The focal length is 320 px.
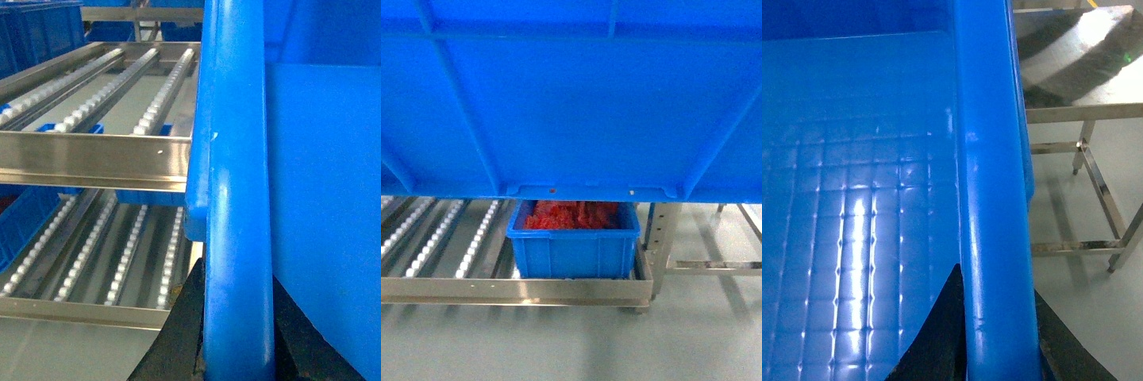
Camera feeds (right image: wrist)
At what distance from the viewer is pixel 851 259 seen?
22.8 centimetres

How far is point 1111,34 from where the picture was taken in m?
0.991

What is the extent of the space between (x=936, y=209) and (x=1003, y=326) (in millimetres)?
169

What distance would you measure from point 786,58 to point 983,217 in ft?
0.945

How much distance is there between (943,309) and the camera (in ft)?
0.234

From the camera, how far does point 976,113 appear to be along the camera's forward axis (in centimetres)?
8.3

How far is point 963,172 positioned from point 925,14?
0.802 feet

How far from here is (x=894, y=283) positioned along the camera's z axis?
0.219 meters

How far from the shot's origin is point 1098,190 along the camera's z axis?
1.333 meters

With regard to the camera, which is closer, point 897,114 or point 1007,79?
point 1007,79

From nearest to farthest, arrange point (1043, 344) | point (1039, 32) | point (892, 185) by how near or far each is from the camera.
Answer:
point (1043, 344)
point (892, 185)
point (1039, 32)

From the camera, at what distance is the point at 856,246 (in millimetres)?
231

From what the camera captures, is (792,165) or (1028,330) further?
(792,165)

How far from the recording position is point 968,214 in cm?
7.6

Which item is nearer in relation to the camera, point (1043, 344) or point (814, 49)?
point (1043, 344)

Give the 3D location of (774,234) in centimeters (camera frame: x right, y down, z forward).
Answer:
(-13.4, 3.3, 23.8)

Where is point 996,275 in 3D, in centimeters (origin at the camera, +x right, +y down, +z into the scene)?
(1.0, 1.9, 7.2)

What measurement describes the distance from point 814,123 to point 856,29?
3.67 inches

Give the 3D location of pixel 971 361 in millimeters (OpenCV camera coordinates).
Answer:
(4, 36, 66)

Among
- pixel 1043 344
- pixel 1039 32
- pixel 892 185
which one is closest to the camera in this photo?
pixel 1043 344

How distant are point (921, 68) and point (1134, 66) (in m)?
0.821

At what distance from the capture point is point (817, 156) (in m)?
0.257

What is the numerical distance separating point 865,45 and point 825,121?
0.264 ft
